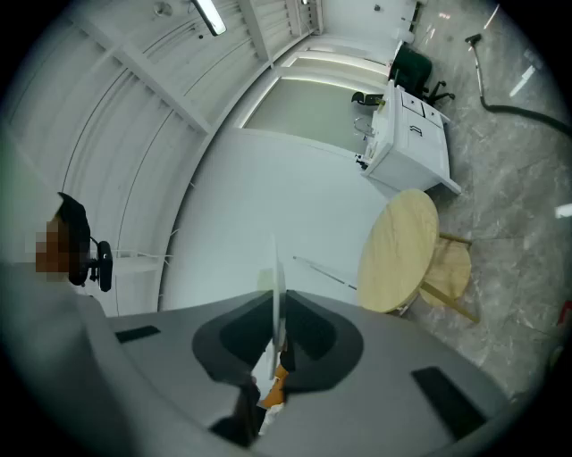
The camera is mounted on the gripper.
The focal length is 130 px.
Q1. What's the z-distance of the spot at pixel (219, 169) from the camera?
A1. Around 156 centimetres.

Q2. Is the spot at pixel (386, 209) less than 30 centimetres away from where the picture was taken?
A2. No.

Q3. Looking from the camera, how much further away is the spot at pixel (237, 163) than the spot at pixel (348, 270)?
A3. Around 35 centimetres.

Q4. Does the spot at pixel (341, 118) fall at a range of less than 330 centimetres from the camera?
A4. Yes.

